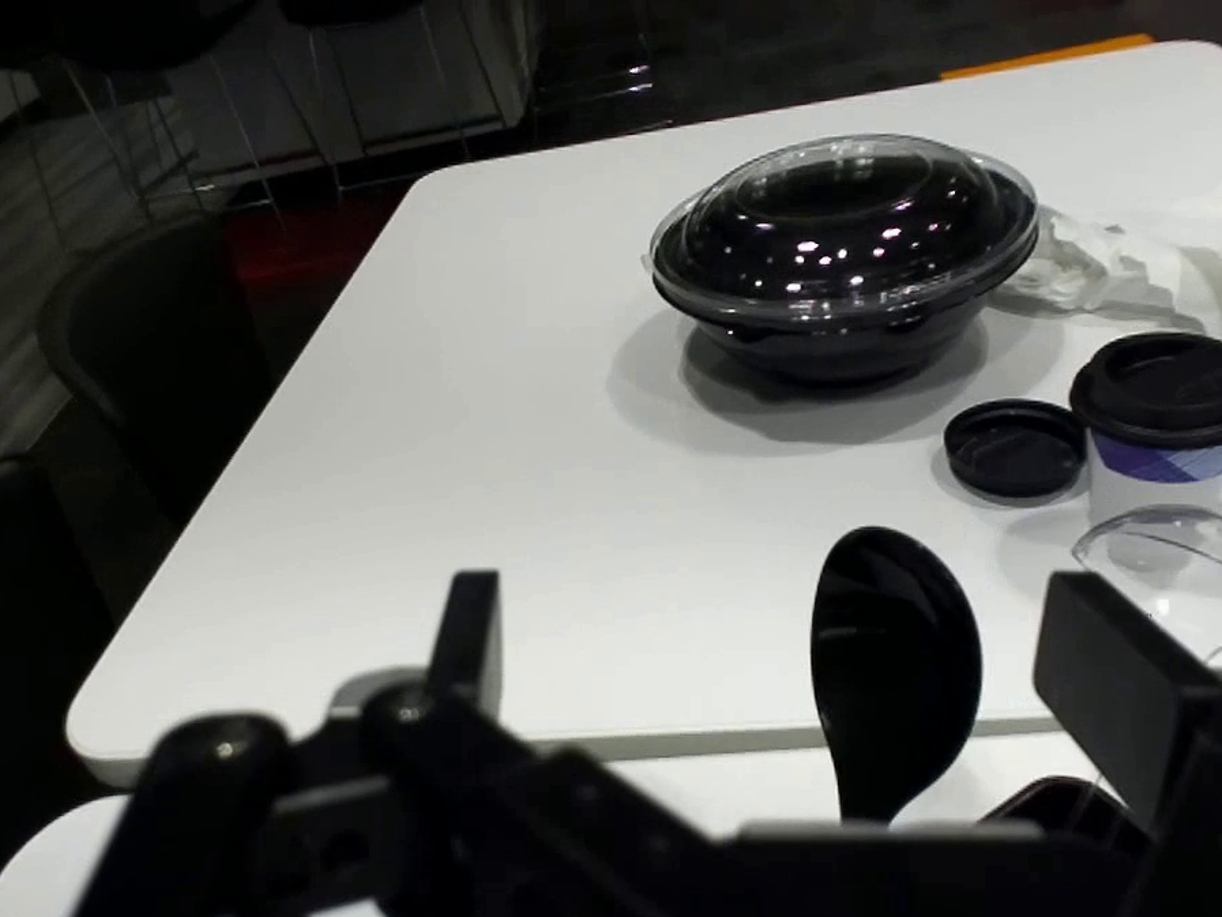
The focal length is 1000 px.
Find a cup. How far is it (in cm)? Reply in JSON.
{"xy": [1166, 397], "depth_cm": 45.3}
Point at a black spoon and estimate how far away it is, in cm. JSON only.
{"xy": [894, 624], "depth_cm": 26.7}
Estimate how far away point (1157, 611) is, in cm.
49.1
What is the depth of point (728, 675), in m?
0.52
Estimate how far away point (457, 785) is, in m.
0.10
